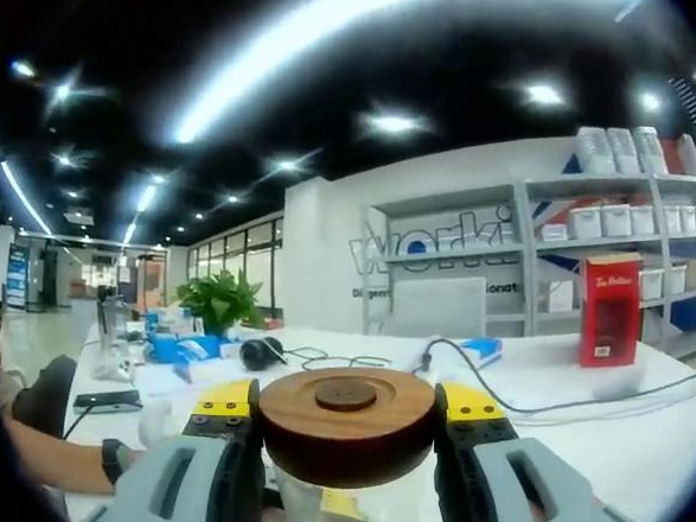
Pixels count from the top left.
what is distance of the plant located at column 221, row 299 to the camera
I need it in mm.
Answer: 804 millimetres.
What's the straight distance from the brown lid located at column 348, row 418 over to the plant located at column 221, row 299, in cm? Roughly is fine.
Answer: 86 centimetres.
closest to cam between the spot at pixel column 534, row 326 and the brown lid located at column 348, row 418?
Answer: The brown lid located at column 348, row 418.
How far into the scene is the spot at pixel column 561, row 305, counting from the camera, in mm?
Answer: 1408 millimetres.
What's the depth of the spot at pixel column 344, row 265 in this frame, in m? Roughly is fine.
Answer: 3.31 metres.
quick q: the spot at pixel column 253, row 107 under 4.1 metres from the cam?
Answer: Yep.
